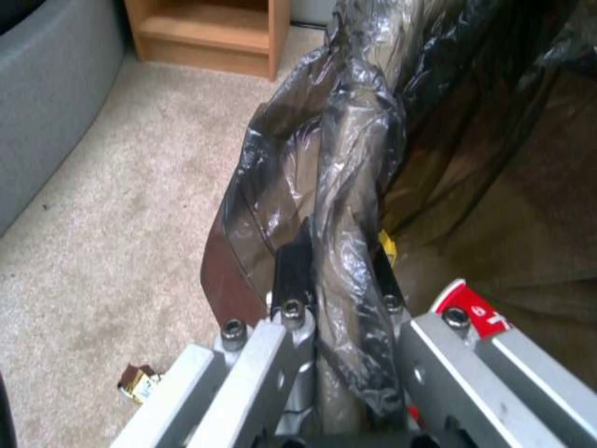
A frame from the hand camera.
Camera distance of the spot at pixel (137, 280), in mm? 479
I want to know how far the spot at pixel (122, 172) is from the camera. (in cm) 61
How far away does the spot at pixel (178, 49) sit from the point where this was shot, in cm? 84
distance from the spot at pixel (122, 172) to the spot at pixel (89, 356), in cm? 30
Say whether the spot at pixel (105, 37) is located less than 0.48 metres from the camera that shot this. No.
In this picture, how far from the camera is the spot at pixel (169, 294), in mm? 471
